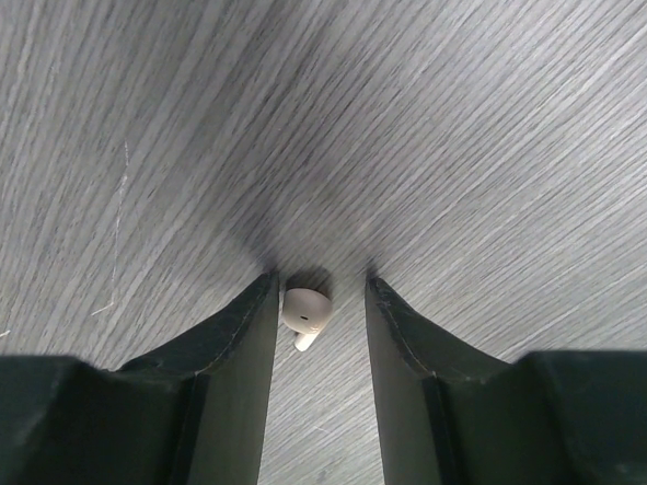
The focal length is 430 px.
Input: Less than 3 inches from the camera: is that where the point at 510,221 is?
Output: No.
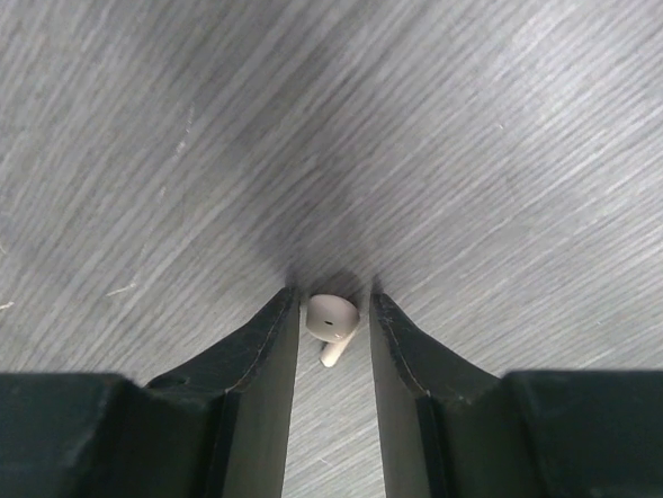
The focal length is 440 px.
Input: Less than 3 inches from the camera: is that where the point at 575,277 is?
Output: No.
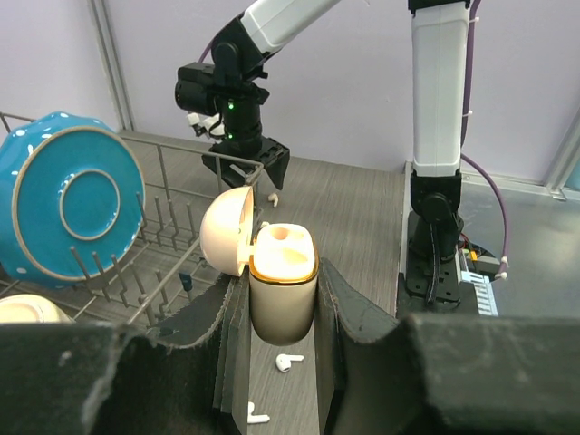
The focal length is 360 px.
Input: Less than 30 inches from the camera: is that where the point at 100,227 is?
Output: Yes.
